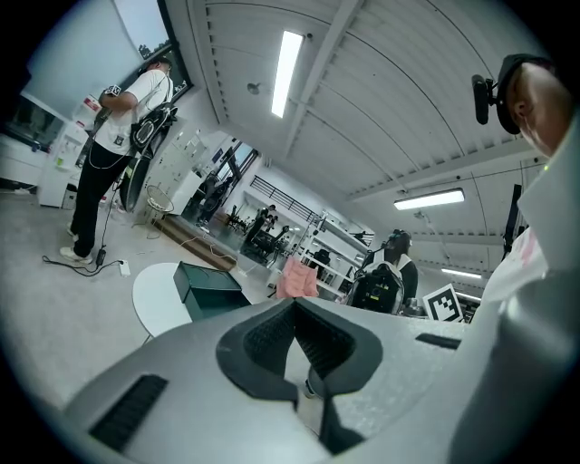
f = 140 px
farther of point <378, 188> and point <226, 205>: point <226, 205>
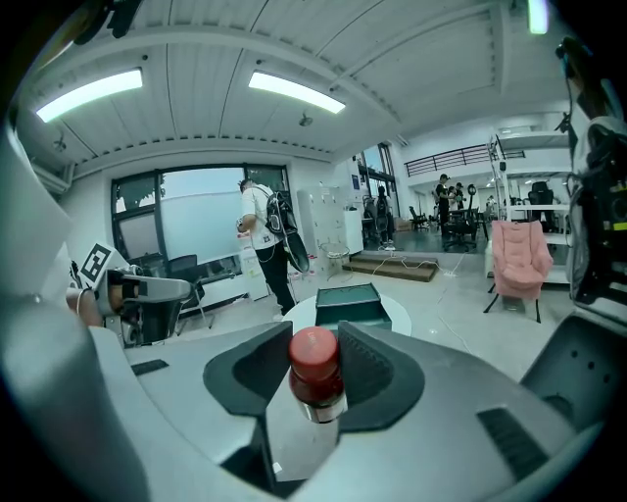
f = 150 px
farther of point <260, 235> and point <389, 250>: point <389, 250>
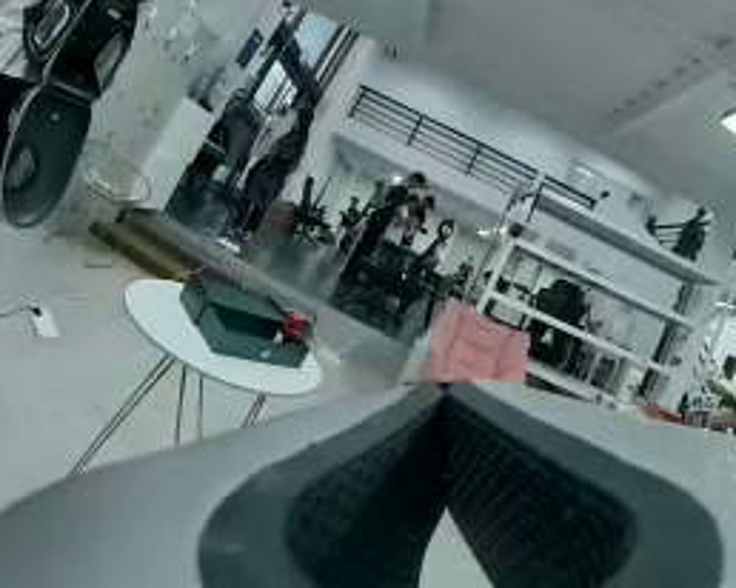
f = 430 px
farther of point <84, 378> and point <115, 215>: point <115, 215>
